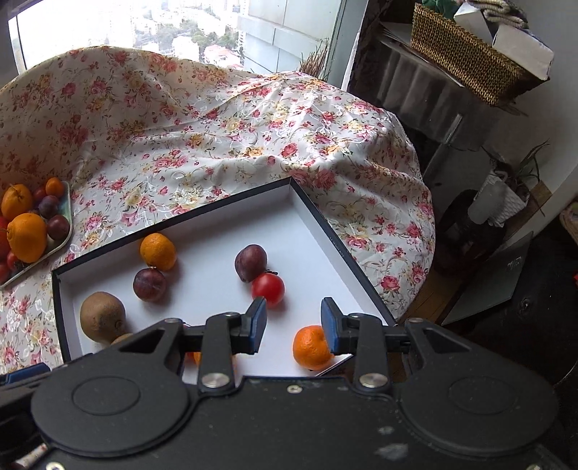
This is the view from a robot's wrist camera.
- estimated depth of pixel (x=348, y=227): 13.8 inches
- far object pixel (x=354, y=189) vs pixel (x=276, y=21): pixel (x=276, y=21)
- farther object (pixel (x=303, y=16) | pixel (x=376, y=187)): pixel (x=303, y=16)
